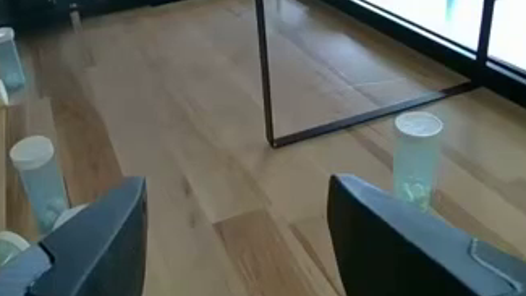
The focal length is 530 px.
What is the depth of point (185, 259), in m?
0.320
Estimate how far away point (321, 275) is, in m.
0.298
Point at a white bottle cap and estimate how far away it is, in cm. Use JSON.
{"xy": [33, 151], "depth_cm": 33.2}
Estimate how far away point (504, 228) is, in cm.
31.3
